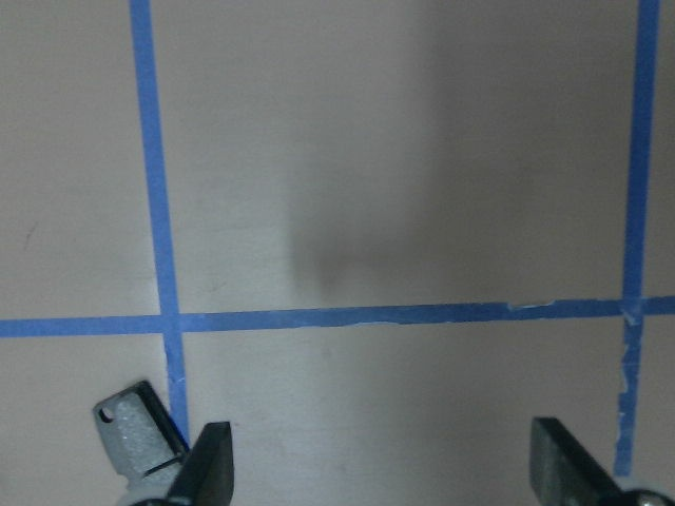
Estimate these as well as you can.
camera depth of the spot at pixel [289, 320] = 257 mm
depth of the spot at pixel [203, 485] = 116 mm
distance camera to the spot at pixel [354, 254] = 251 mm
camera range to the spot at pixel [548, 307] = 252 mm
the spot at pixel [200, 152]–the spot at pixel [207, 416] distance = 142 mm
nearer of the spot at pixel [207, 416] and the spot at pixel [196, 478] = The spot at pixel [196, 478]
